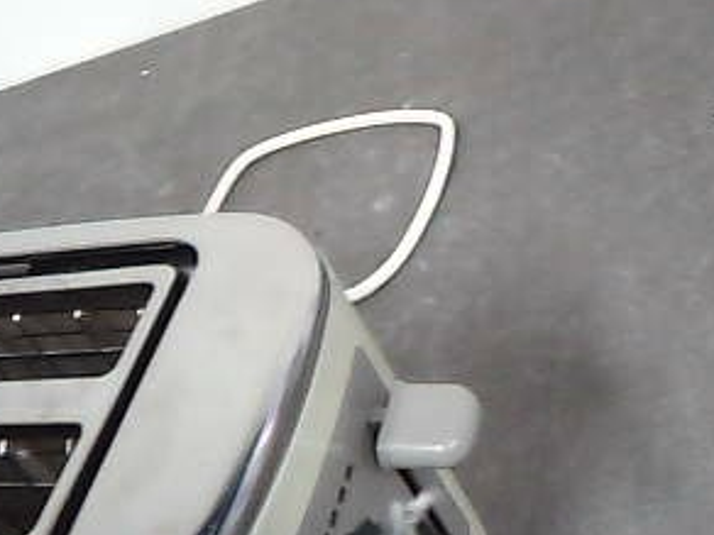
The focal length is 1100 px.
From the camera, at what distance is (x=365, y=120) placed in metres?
0.660

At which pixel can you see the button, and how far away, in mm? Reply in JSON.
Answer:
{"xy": [424, 421], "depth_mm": 320}

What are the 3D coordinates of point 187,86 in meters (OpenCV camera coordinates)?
(-0.117, -0.124, 0.776)

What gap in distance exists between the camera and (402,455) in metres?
0.317

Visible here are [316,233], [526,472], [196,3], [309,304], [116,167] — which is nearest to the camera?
[309,304]

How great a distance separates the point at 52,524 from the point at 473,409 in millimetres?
120

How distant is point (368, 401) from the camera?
0.321 metres

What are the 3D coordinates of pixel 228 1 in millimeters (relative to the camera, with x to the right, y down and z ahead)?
(-93, -194, 825)

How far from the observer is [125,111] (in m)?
0.783

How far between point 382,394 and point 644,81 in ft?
1.082

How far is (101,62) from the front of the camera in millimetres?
848

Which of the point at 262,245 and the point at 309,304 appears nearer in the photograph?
the point at 309,304

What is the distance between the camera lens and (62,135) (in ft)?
2.598

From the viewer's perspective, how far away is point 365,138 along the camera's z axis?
654 millimetres

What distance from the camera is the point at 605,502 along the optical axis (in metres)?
0.426

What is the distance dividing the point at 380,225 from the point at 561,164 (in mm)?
101

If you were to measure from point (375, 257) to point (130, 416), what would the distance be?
297 millimetres

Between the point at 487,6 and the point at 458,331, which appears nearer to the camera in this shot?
the point at 458,331
